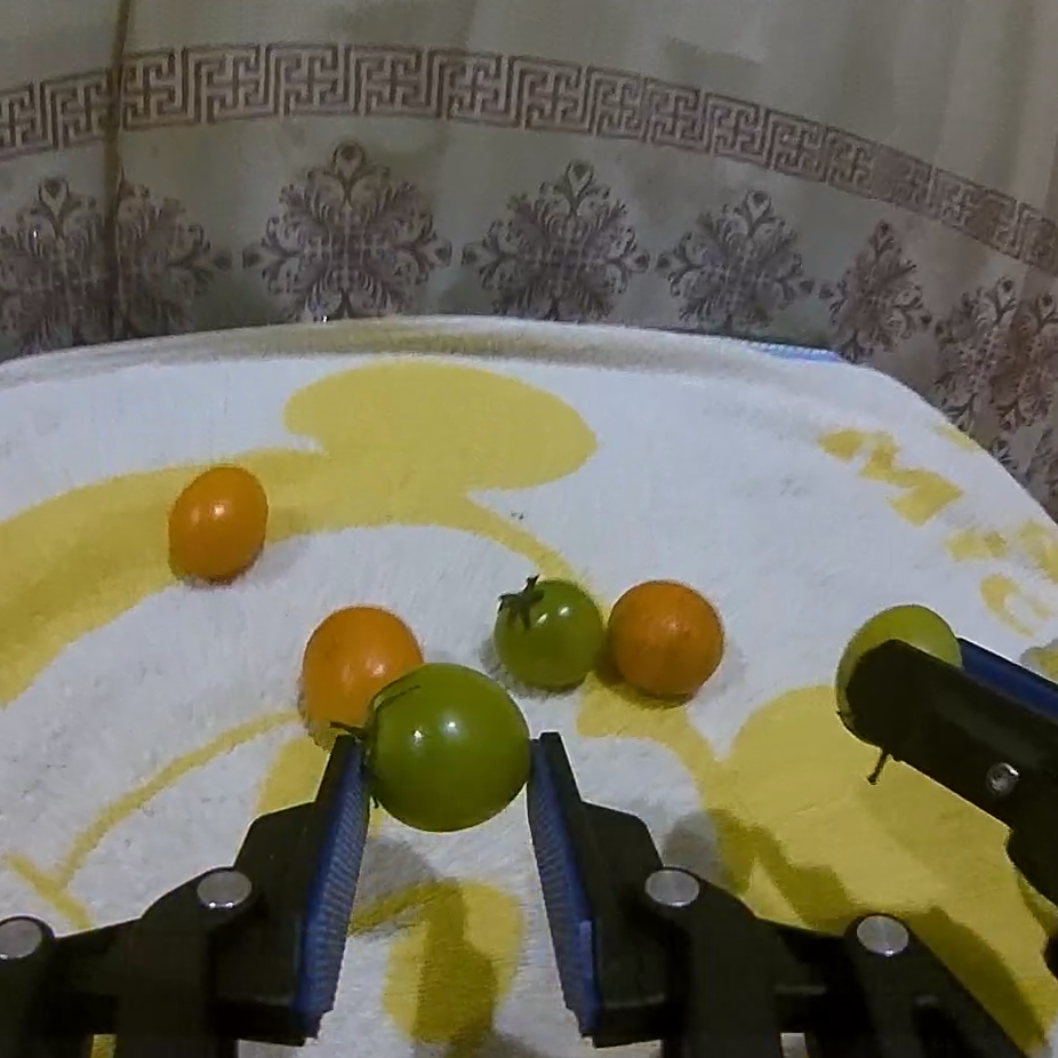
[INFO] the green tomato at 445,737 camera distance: 11.2 centimetres
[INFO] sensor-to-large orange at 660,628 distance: 21.6 centimetres
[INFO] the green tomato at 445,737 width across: 2.8 centimetres
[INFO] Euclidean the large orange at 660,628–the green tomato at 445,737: 12.4 centimetres
